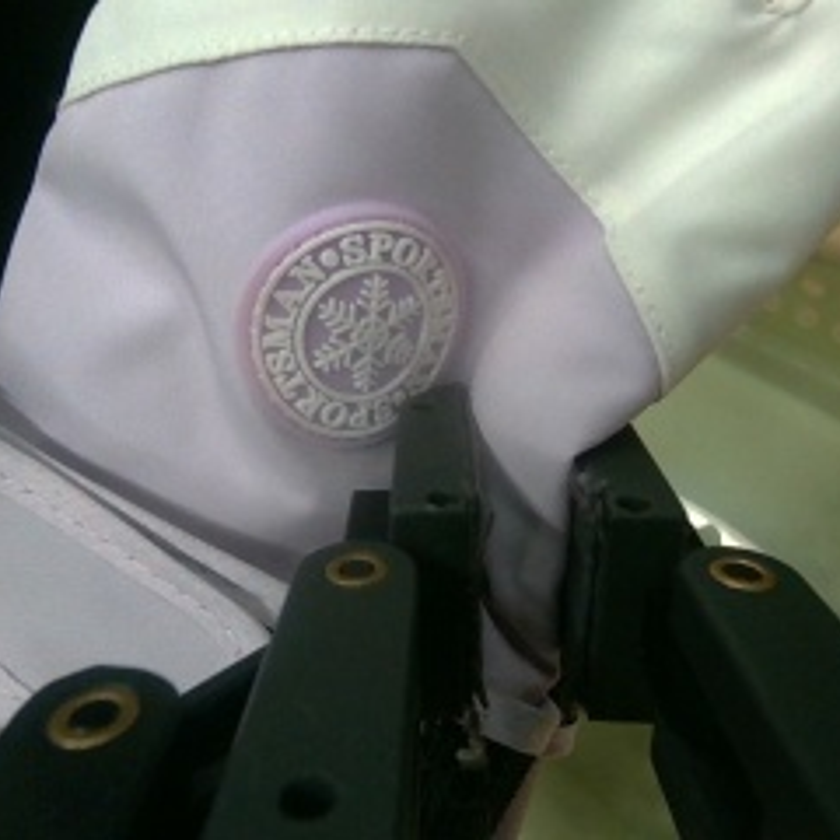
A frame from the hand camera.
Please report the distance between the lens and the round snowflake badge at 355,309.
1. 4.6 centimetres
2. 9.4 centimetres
2
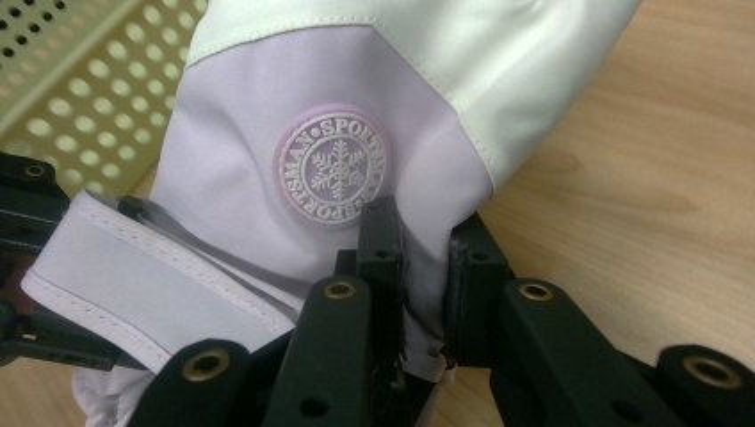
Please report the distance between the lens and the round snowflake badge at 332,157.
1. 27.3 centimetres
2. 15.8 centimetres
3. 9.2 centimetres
3
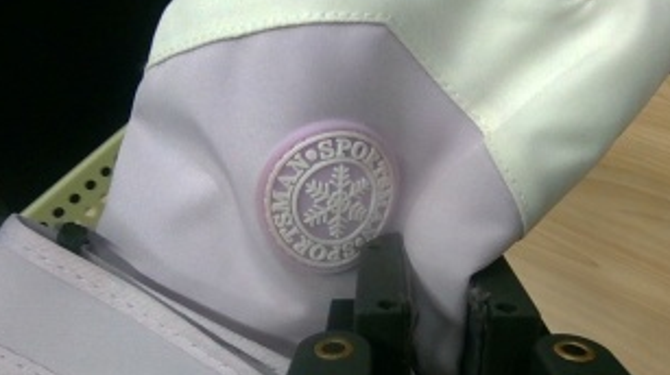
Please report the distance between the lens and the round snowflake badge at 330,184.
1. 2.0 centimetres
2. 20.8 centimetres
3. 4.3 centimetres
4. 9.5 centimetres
4
